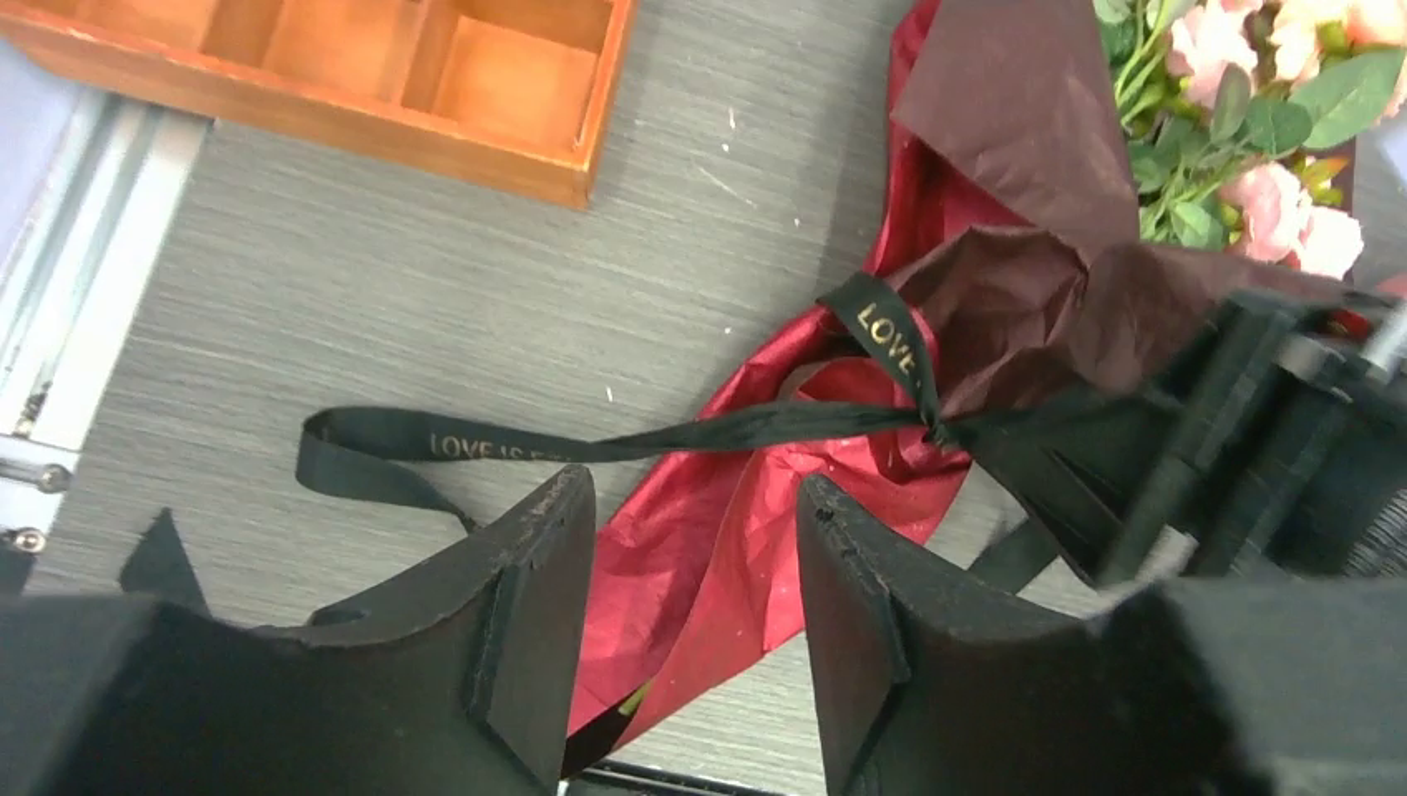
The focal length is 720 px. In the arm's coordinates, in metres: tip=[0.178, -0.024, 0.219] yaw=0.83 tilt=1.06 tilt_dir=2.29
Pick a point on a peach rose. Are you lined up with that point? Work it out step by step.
Peach rose: at (1208, 37)
Spot straight below the gripper: (621, 513)
Gap right in the image ≈ 0.284 m
Gap up in the image ≈ 0.236 m
Image right, in the arm's axes = (cos(yaw), sin(yaw)) = (cos(0.83), sin(0.83)) = (0.675, 0.738)
Image up, in the arm's axes = (-sin(yaw), cos(yaw)) = (-0.738, 0.675)
Move = gap right × image right + gap up × image up = 0.284 × (0.675, 0.738) + 0.236 × (-0.738, 0.675) = (0.018, 0.369) m
Goal = tip + move = (0.178, -0.024) + (0.018, 0.369) = (0.196, 0.345) m
Distance to move = √(0.018² + 0.369²) = 0.369 m
Lined up (within 0.02 m)? 0.369 ≥ 0.02, so no
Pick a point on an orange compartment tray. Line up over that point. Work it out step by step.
Orange compartment tray: at (452, 87)
Spot straight below the gripper: (621, 513)
Gap right in the image ≈ -0.090 m
Gap up in the image ≈ 0.214 m
Image right, in the arm's axes = (cos(yaw), sin(yaw)) = (cos(0.83), sin(0.83)) = (0.675, 0.738)
Image up, in the arm's axes = (-sin(yaw), cos(yaw)) = (-0.738, 0.675)
Move = gap right × image right + gap up × image up = -0.090 × (0.675, 0.738) + 0.214 × (-0.738, 0.675) = (-0.219, 0.078) m
Goal = tip + move = (0.178, -0.024) + (-0.219, 0.078) = (-0.041, 0.054) m
Distance to move = √((-0.219)² + 0.078²) = 0.232 m
Lined up to begin with (within 0.02 m)? 0.232 ≥ 0.02, so no
